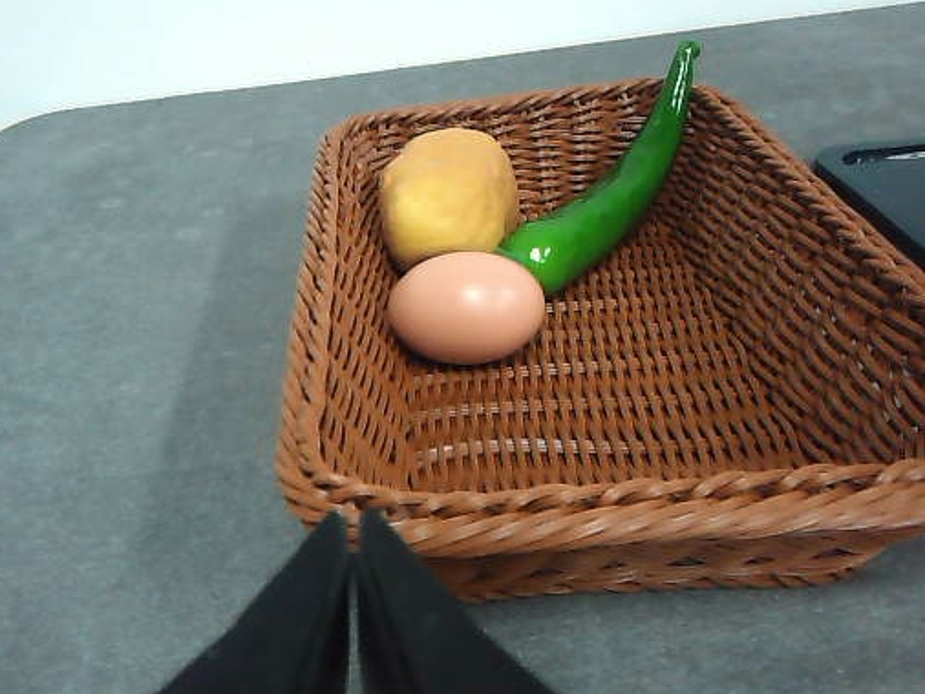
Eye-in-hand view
From where the picture was taken, the wicker basket at pixel <615, 444> is about 28.7 cm away.
The true width of the egg at pixel <467, 307> is 5.9 cm.
The distance from the camera to the green chili pepper at pixel <607, 198> is 36.9 cm.
In the real scene, the wicker basket at pixel <615, 444> and the egg at pixel <467, 307> are separated by 7.1 cm, point to point.
The picture puts the egg at pixel <467, 307> at a depth of 30.5 cm.
